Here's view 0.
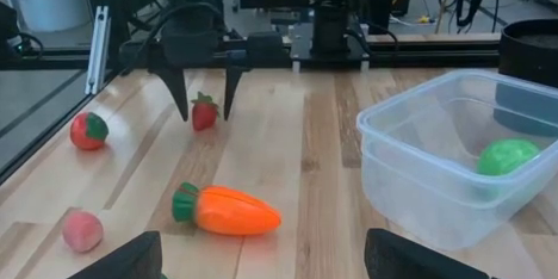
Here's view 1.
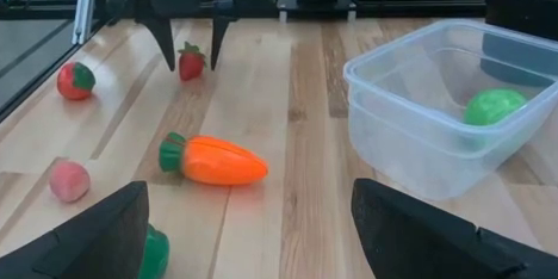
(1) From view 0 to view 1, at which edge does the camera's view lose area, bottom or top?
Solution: Top.
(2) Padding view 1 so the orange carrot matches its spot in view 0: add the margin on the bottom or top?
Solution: Top.
